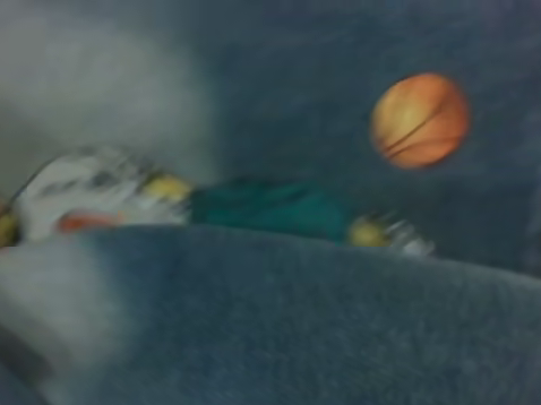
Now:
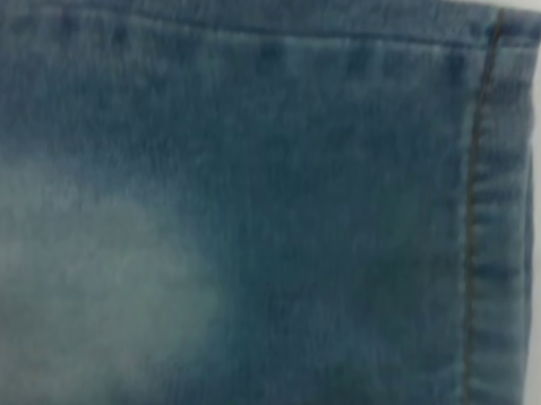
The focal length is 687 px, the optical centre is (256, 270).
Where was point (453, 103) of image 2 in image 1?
out of view
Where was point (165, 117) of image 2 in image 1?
out of view
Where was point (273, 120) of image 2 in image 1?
out of view
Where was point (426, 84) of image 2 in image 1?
out of view
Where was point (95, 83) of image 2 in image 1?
out of view
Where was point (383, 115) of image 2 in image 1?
out of view
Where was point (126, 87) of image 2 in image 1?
out of view
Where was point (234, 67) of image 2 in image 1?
out of view
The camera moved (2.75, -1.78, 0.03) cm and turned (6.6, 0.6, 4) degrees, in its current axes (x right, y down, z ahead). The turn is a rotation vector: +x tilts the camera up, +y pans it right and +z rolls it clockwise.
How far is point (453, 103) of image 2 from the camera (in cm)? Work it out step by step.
Same point in image 1: out of view, so can't triangulate
Estimated depth: about 21.7 cm
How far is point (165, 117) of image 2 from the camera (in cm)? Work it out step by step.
Same point in image 1: out of view, so can't triangulate
Estimated depth: about 22.5 cm
